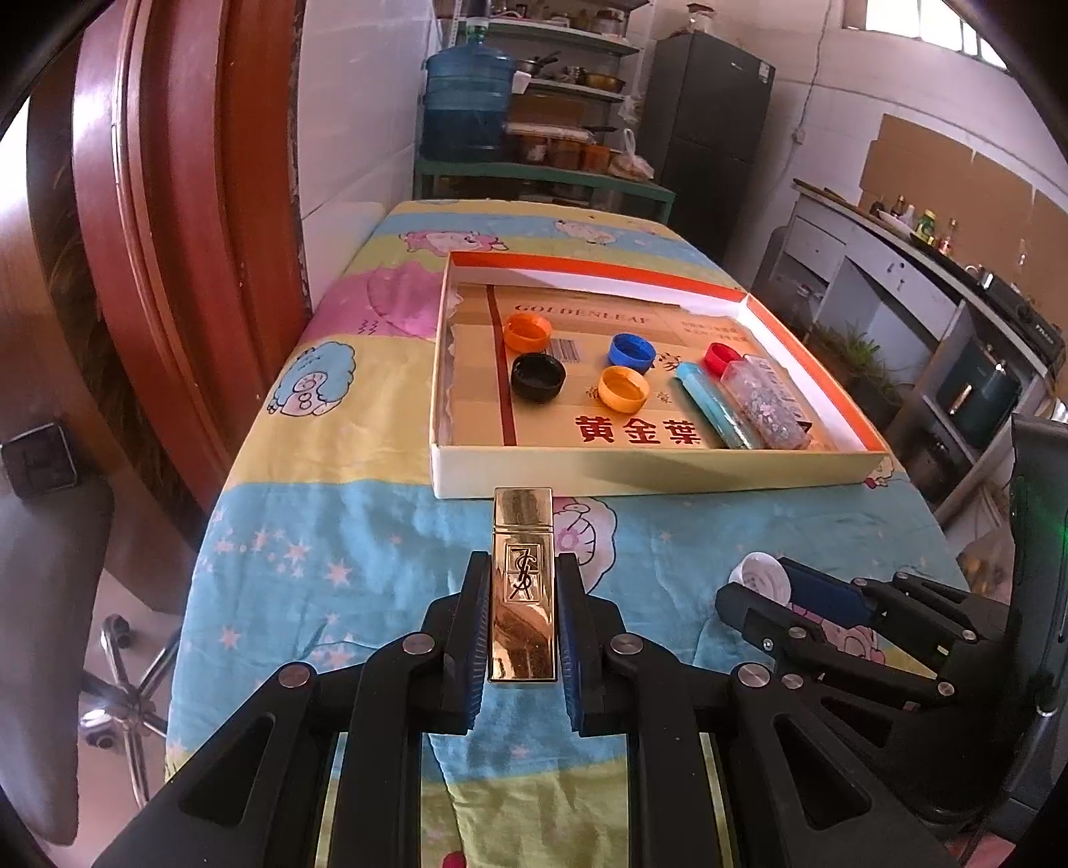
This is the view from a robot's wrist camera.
Does reaching the gold lighter with the camera take a longer move than reaching the orange cap seen at column 621, row 387?
Answer: no
Applying a synthetic depth-of-field filter focused right near the lens, which would lose less detail, the orange cap seen at column 621, row 387 or the gold lighter?
Answer: the gold lighter
